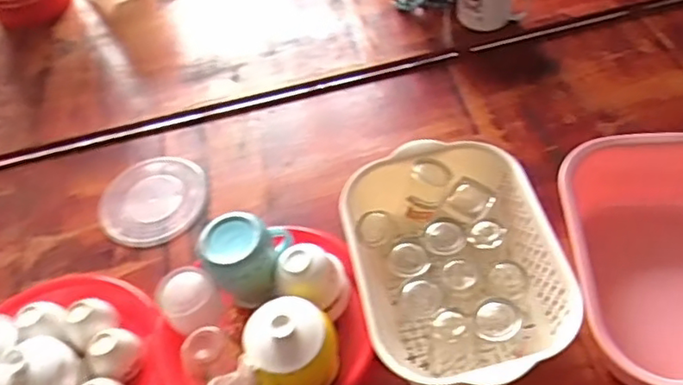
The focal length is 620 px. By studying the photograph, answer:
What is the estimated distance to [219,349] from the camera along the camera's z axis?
0.677 meters

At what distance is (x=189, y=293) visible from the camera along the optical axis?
0.693 metres

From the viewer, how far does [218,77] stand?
100.0 centimetres

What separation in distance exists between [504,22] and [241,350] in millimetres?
662

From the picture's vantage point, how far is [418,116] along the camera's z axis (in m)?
0.947

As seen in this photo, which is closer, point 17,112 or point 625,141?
point 625,141

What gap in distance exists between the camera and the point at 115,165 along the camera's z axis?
3.171ft

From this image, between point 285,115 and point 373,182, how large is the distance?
0.269 m

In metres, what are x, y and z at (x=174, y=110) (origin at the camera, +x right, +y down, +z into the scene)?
(-0.260, -0.129, 0.995)

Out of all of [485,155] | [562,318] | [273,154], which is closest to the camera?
[562,318]

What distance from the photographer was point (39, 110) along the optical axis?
1023 mm

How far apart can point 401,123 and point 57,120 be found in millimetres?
521

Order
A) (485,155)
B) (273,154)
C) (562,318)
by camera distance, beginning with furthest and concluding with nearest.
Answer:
1. (273,154)
2. (485,155)
3. (562,318)

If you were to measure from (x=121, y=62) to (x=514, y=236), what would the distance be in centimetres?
78.1

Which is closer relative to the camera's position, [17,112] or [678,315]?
[678,315]

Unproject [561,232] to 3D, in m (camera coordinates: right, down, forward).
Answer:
(0.290, 0.053, 0.797)

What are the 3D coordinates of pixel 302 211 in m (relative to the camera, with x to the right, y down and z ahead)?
(-0.052, 0.025, 0.861)

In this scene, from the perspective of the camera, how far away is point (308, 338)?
65.5 centimetres

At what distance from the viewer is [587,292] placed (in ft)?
2.045

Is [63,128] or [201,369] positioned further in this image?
[63,128]

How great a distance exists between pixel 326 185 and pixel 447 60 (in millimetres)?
303

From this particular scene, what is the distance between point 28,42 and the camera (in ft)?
3.534

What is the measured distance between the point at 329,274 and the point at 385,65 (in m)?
0.409
